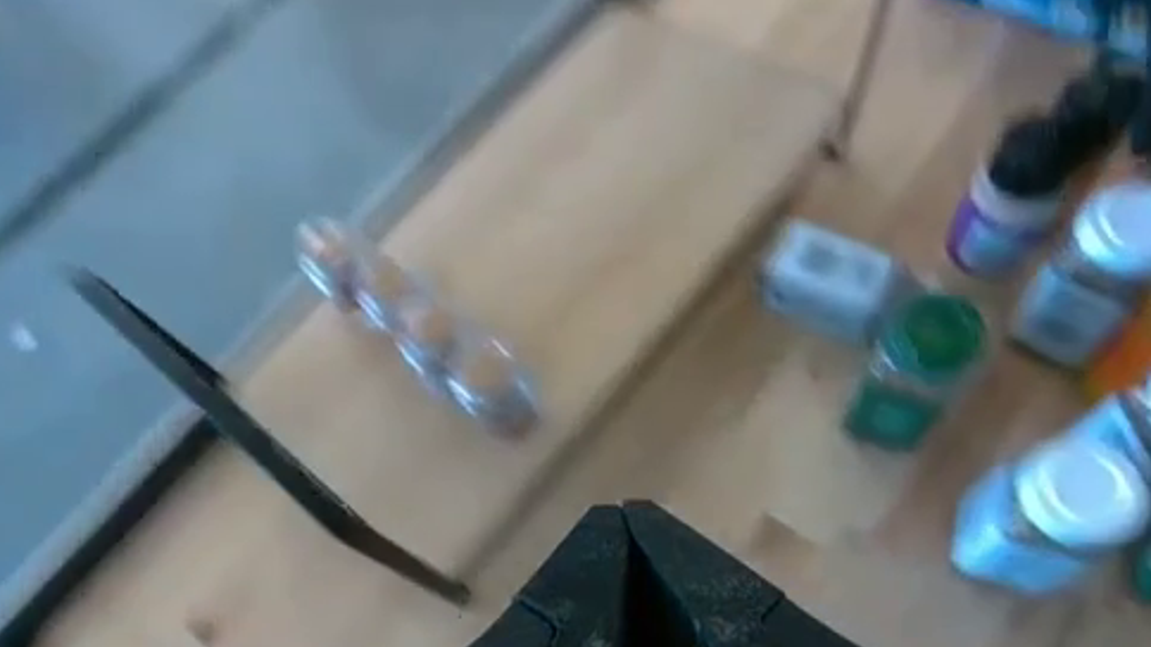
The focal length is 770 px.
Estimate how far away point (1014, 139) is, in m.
0.398
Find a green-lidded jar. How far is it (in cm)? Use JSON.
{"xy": [931, 341], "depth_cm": 36.3}
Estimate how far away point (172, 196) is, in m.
1.840
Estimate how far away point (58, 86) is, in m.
2.095
